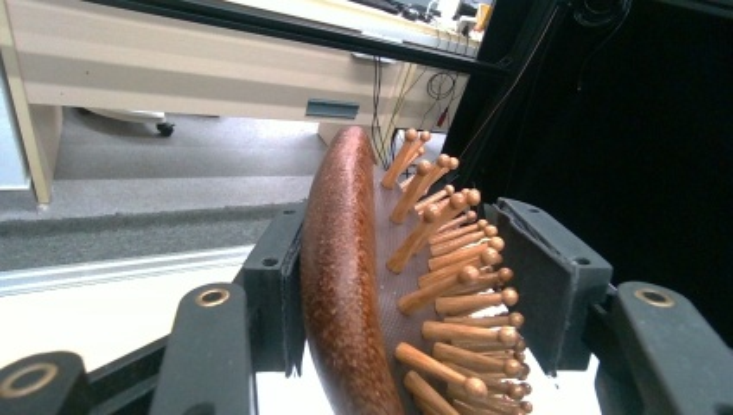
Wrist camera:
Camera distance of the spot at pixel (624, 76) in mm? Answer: 1154 millimetres
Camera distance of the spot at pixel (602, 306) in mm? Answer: 77 millimetres
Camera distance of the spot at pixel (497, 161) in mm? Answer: 1436 millimetres
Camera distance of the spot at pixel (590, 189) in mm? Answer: 1274 millimetres
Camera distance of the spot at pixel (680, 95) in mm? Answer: 1035 millimetres
